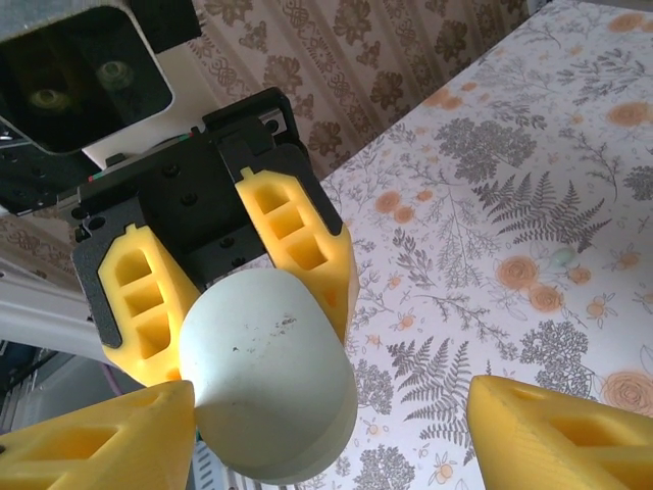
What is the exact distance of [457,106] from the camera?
0.62 metres

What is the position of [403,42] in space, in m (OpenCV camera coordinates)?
(0.127, -0.348, 0.681)

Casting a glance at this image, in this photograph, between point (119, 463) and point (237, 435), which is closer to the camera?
point (119, 463)

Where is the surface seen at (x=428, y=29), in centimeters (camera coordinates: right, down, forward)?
(17.0, -37.2, 68.3)

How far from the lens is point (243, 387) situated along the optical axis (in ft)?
0.31

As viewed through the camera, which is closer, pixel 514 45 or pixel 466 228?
pixel 466 228

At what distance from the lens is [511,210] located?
18.54 inches

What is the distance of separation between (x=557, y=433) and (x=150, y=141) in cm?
15.5

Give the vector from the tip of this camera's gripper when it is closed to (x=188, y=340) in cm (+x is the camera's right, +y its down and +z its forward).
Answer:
(-4.0, -1.0, 1.5)

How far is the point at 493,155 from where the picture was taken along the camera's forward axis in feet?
1.75

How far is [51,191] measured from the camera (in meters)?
0.23

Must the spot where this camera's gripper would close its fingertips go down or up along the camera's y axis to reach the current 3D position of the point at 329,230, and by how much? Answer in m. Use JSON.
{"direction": "up", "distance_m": 0.040}

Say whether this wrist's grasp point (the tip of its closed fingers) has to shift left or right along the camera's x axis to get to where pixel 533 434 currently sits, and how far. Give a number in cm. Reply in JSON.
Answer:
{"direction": "right", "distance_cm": 3.3}

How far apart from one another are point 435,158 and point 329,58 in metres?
0.25

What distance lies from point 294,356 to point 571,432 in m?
0.06

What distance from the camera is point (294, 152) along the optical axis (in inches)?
5.47

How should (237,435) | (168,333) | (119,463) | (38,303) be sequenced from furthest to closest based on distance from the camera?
(38,303)
(168,333)
(237,435)
(119,463)

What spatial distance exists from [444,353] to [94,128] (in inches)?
15.16

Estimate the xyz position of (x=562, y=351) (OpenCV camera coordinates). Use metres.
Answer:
(0.214, 0.098, 0.361)

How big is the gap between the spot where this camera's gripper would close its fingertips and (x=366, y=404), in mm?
364

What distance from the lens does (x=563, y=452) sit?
0.06m

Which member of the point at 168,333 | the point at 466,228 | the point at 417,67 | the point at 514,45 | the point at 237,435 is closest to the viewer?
the point at 237,435

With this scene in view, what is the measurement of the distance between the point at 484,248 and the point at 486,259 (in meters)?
0.02

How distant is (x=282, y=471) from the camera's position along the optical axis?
0.09 m

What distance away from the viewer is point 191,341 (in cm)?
10.7

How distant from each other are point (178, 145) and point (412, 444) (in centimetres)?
35.6

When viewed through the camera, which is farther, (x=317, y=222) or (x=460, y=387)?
(x=460, y=387)
